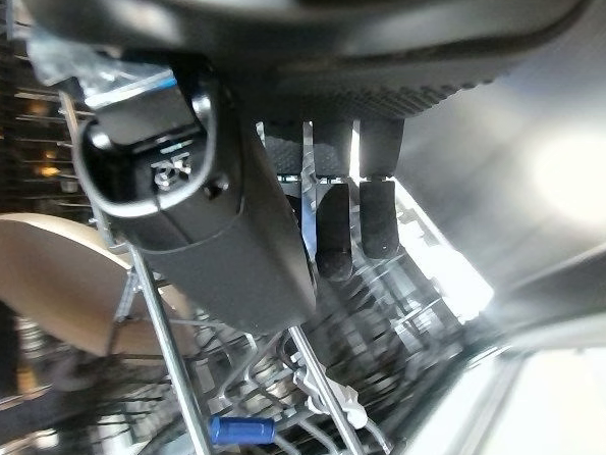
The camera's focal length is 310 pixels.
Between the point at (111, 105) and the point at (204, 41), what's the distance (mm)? 18 millimetres.
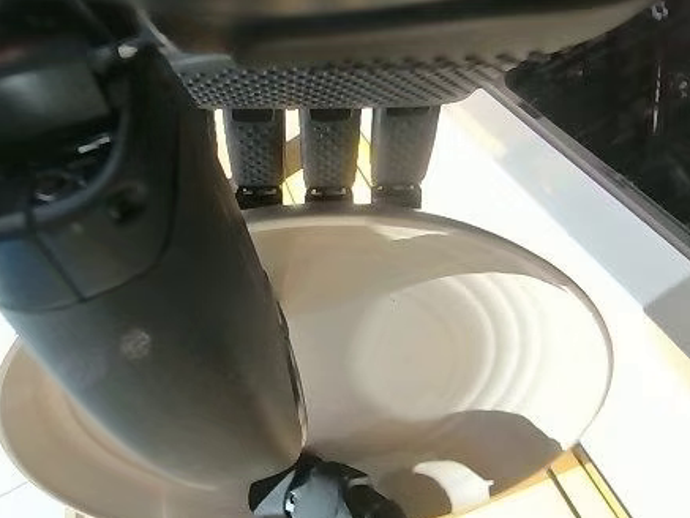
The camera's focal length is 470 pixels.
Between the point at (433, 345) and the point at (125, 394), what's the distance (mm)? 129 millimetres.
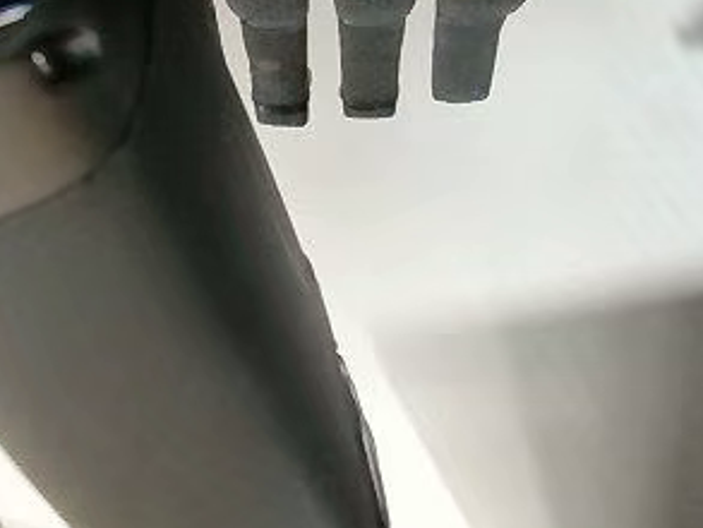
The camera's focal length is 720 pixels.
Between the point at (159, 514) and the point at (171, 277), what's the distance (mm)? 42 millimetres.
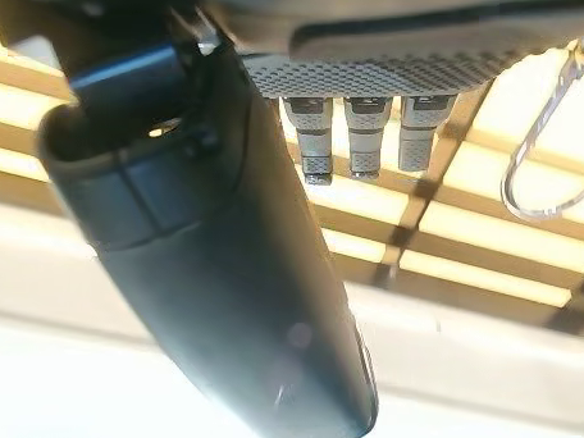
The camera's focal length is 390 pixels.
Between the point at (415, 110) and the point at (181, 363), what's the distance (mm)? 106 millimetres.
